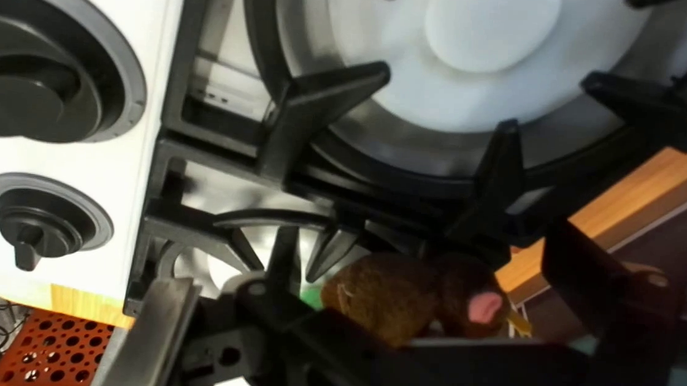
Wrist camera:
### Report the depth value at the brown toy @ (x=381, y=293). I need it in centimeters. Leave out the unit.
14.2

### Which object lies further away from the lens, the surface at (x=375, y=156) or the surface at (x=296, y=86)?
surface at (x=375, y=156)

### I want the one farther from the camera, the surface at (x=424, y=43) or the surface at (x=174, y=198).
surface at (x=174, y=198)

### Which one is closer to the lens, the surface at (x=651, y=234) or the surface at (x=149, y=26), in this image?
surface at (x=149, y=26)

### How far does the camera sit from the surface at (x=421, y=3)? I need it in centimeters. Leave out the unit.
10.3

